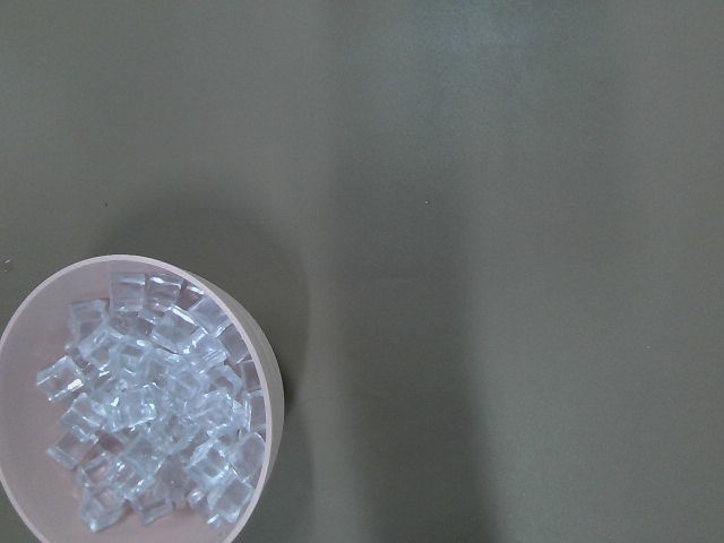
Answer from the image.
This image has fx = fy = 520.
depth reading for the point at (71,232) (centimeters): 44.0
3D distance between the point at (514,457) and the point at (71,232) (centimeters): 39.3
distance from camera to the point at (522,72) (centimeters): 36.0
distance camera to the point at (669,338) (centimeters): 33.8
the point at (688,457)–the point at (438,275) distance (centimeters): 19.8
